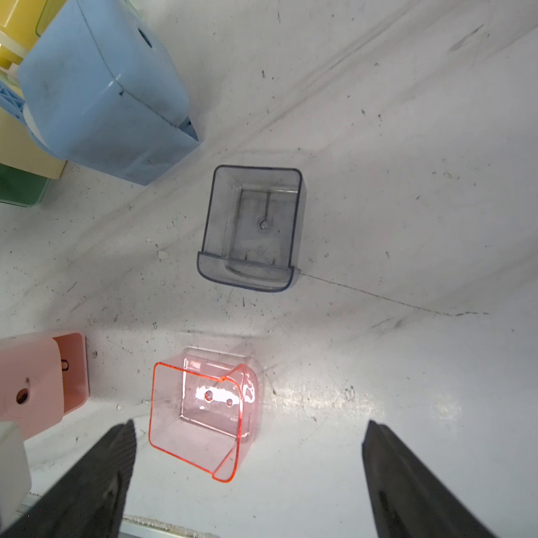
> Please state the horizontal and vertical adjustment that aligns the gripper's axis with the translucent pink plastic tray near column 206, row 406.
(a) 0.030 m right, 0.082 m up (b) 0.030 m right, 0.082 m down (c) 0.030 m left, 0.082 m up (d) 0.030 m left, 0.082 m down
d
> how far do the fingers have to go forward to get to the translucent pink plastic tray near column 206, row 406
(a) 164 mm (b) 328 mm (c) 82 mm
c
